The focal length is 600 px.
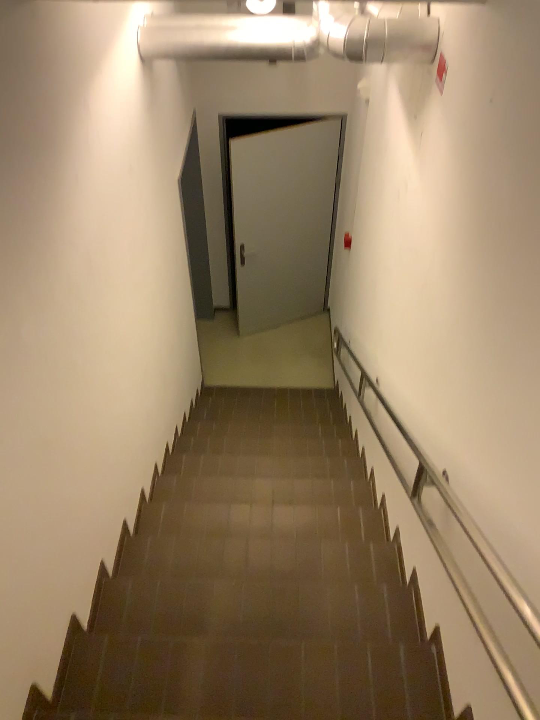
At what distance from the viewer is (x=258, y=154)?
4613mm

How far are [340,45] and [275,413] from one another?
9.73ft

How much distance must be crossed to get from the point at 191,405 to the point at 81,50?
3.02m

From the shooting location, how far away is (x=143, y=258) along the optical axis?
2.93 m

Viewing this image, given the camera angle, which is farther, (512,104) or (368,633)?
(368,633)

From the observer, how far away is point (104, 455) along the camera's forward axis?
2.29 m

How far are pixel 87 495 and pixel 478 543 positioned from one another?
4.26 feet

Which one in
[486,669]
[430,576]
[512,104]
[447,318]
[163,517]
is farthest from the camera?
[163,517]

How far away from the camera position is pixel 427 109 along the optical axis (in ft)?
6.94

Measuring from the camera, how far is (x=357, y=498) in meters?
3.18

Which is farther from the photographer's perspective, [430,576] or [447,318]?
[430,576]

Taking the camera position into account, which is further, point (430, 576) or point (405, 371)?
point (405, 371)

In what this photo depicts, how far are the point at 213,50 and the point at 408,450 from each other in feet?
6.34

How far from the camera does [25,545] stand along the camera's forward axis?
1.55m

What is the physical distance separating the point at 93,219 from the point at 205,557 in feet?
4.67

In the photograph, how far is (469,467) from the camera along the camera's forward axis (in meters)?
1.60

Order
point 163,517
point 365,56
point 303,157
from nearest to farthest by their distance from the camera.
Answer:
1. point 365,56
2. point 163,517
3. point 303,157

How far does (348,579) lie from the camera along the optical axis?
230cm

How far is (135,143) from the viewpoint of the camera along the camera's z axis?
9.04 ft

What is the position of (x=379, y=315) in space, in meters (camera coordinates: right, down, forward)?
(0.57, -0.19, 3.07)

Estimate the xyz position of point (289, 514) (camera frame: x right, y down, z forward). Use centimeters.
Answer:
(10, 80, 294)

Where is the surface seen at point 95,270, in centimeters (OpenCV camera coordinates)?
(-62, -30, 215)

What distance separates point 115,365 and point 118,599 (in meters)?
0.88
